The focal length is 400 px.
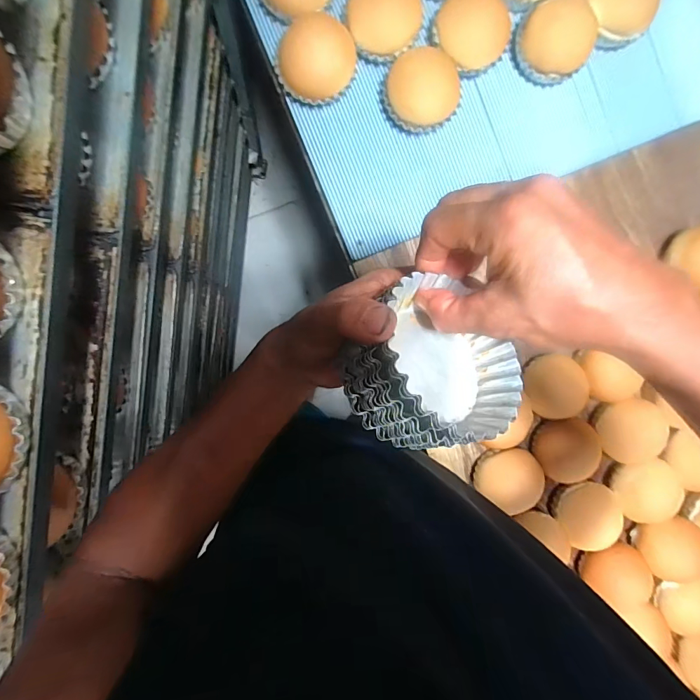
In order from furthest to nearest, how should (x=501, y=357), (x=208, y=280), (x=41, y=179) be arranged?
1. (x=208, y=280)
2. (x=41, y=179)
3. (x=501, y=357)

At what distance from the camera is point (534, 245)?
0.189m

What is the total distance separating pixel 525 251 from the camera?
0.191m

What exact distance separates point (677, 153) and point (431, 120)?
389mm

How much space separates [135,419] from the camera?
503 millimetres

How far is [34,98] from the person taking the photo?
287 millimetres

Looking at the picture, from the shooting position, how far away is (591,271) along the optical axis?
18.9cm

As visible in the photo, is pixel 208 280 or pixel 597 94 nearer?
pixel 597 94

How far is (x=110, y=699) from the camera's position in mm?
187

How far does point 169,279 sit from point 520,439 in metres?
0.552

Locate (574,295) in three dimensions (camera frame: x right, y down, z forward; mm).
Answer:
(107, -26, 193)

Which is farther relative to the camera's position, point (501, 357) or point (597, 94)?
point (597, 94)

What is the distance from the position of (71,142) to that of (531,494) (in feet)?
2.008

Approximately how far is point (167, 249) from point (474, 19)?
19.49 inches

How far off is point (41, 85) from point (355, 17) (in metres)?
0.370

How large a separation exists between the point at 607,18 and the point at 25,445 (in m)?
0.781

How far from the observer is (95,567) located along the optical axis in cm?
27.2

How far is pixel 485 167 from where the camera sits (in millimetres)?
543

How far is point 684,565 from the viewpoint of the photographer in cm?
59.1

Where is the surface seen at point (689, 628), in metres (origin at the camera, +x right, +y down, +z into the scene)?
(0.502, 0.411, 0.598)

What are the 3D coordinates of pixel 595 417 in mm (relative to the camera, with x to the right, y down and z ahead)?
(362, 100, 598)

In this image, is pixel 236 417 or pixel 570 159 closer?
pixel 236 417

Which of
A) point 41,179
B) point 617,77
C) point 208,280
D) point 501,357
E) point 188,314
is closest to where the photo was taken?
point 501,357
